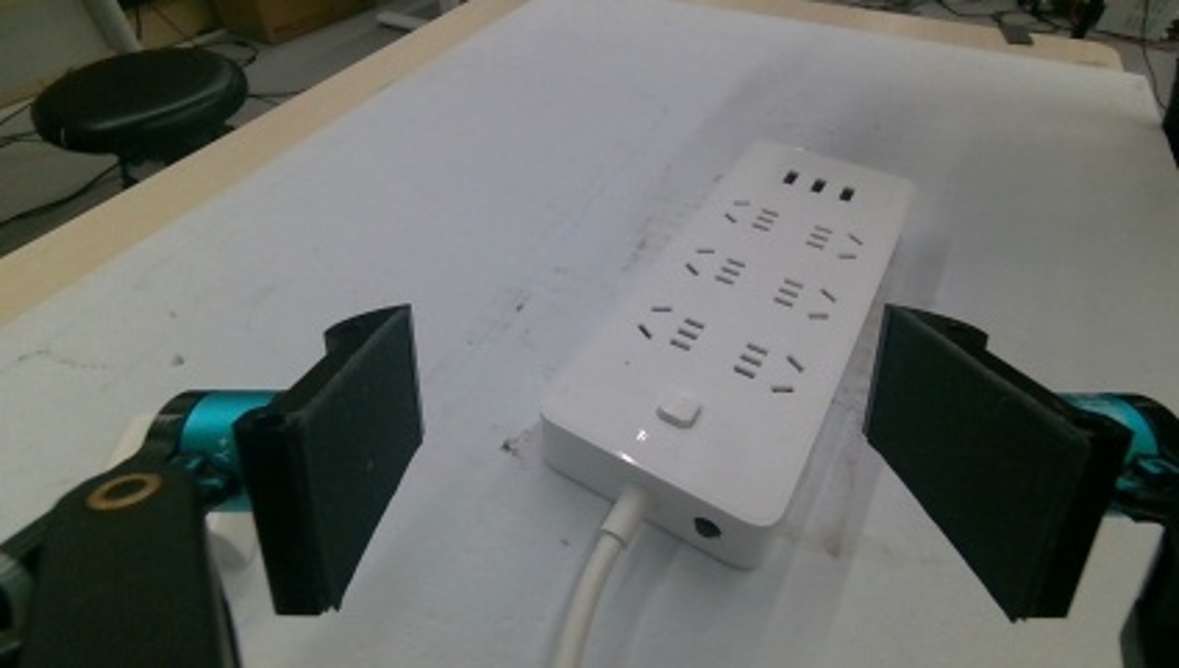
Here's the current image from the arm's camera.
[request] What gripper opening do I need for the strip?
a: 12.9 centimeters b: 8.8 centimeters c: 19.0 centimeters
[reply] b
